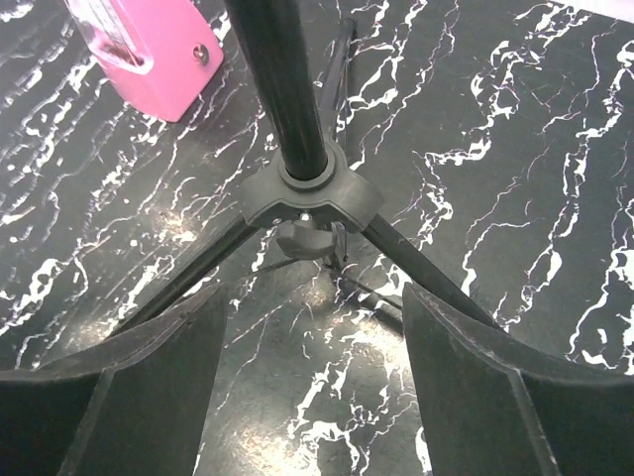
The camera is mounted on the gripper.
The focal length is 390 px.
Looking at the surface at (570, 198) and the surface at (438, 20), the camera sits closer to the surface at (570, 198).
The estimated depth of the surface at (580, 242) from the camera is 333 millimetres.
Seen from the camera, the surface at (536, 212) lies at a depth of 346 millimetres.
